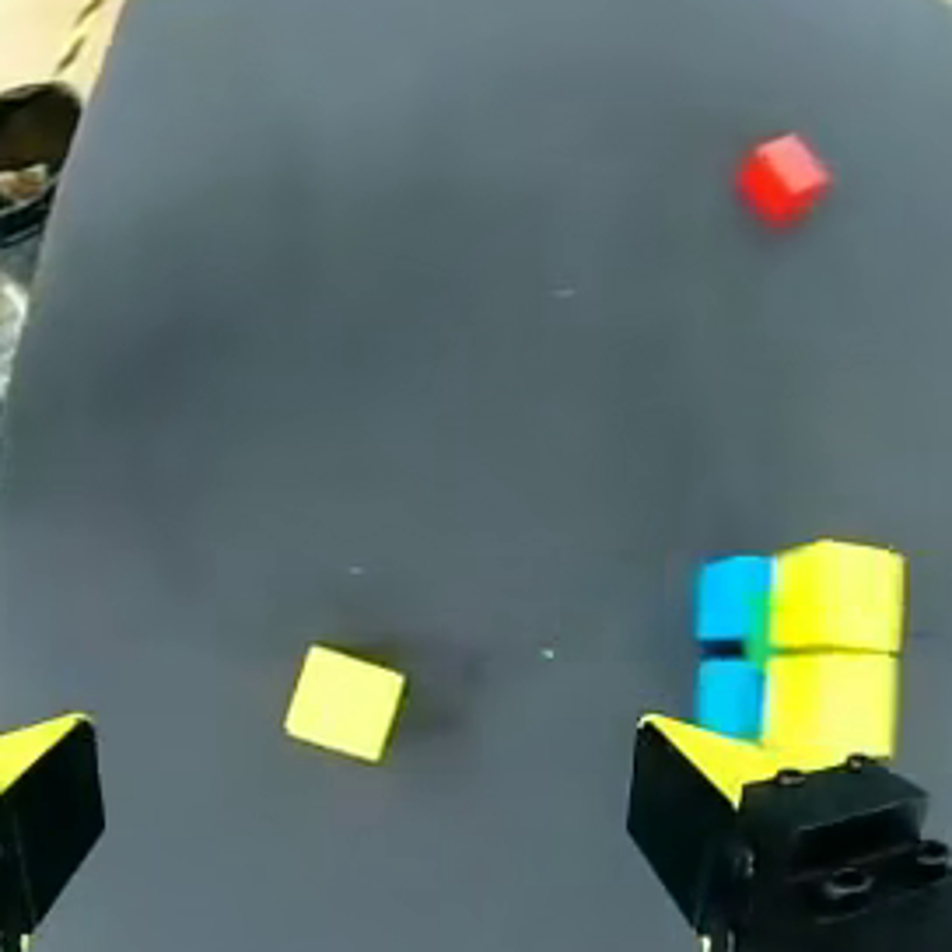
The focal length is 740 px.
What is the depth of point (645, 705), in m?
0.263
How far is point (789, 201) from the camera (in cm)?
30.9
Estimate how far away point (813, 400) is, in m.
0.302
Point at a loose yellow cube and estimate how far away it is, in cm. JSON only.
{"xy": [344, 701], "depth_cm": 23.0}
